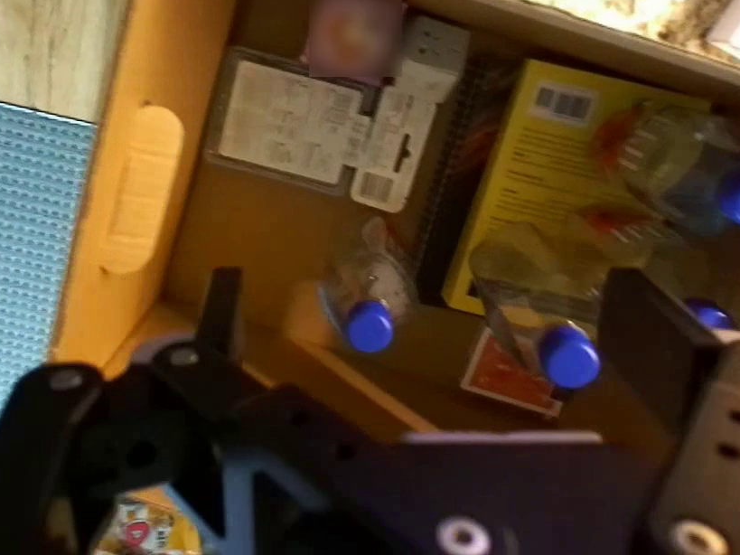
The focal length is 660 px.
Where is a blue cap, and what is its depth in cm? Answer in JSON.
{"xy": [566, 350], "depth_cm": 36.6}
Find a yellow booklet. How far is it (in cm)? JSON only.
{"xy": [546, 181], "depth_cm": 52.2}
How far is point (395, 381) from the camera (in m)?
0.590
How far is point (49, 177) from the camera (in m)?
1.494
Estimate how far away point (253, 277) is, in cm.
60.2
